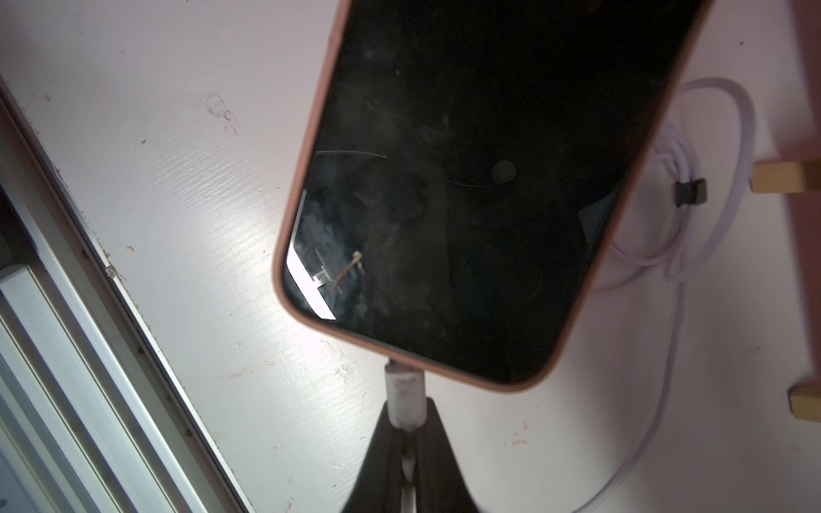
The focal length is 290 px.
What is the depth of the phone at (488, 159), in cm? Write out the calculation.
Physical size ≈ 7.6 cm
Opposite edges: (314, 105), (625, 202)
Size in the image = √((625 - 314)² + (202 - 105)²) = 326 px
Distance from the camera = focal length × physical size / size in the image = 290 × 7.6 / 326 = 6.8 cm
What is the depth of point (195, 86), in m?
0.176
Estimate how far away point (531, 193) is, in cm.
7.0
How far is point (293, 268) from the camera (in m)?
0.071
